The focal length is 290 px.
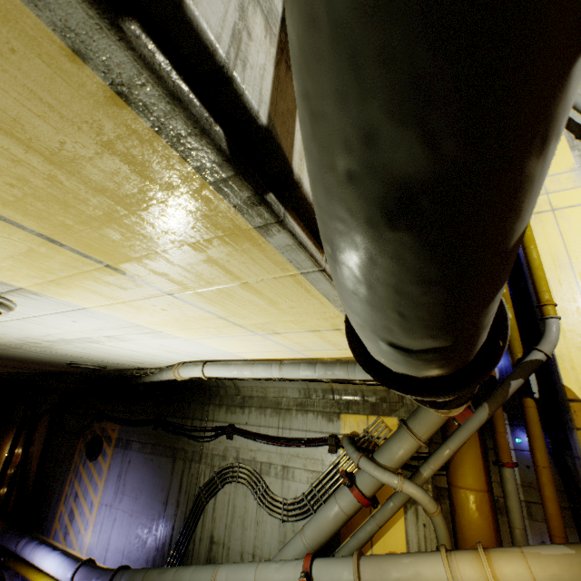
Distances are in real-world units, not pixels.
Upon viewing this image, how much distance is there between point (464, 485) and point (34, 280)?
275 inches

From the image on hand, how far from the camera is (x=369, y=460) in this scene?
5.62 metres

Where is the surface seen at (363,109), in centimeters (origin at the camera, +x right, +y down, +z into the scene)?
(11, -28, 45)

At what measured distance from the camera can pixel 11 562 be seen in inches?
341

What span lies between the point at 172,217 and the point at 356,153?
96cm

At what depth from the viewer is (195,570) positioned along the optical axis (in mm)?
6098

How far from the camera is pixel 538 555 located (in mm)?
4035

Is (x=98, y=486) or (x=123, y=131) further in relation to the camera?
(x=98, y=486)

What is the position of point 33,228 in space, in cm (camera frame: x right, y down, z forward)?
(-123, -30, 139)

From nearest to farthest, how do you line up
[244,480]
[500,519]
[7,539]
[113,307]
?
[113,307]
[500,519]
[244,480]
[7,539]

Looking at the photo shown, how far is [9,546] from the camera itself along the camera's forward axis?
345 inches

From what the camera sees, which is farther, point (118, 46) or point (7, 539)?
point (7, 539)

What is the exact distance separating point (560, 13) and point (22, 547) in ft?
45.8

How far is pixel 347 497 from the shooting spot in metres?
5.67

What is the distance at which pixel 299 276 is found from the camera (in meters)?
1.69

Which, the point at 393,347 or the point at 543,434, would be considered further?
the point at 543,434

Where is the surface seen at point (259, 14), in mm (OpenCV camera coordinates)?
(-107, -947, 995)

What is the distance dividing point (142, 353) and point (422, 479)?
5.63 m

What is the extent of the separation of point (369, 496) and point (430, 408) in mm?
4419

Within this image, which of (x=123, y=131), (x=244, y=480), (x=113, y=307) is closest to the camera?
(x=123, y=131)

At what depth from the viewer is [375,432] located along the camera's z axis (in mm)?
6488

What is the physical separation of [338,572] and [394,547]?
1416 millimetres

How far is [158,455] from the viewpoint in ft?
29.5
